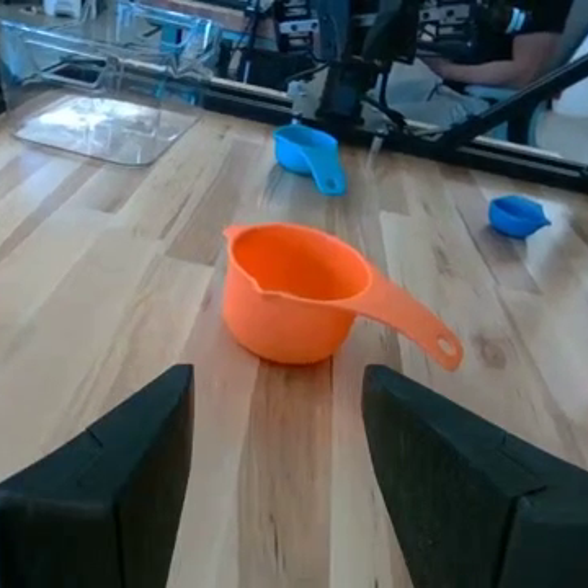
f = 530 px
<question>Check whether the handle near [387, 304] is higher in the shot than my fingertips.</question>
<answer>Yes.</answer>
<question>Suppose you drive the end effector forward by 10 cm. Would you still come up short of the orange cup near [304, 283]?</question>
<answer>Yes.</answer>
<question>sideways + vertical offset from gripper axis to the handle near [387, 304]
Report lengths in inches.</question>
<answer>Right 3 in; down 2 in.</answer>
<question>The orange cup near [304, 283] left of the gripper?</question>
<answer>No.</answer>
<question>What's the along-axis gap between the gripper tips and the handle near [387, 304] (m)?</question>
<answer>0.17 m.</answer>
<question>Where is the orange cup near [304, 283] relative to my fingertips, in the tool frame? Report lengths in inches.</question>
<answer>Right 1 in; down 2 in; forward 9 in.</answer>
